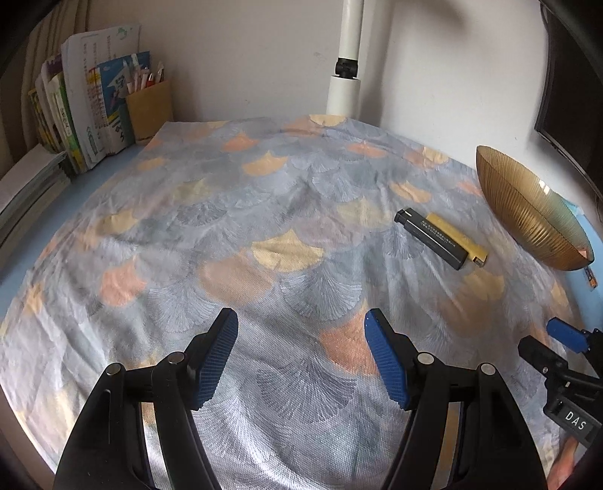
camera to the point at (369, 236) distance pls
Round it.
Around 0.19 m.
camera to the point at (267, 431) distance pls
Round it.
Around 0.09 m.
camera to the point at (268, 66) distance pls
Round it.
Around 0.31 m.
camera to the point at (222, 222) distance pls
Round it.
Around 0.20 m.
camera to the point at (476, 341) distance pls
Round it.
Around 0.13 m.
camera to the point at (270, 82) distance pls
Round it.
Around 0.33 m.
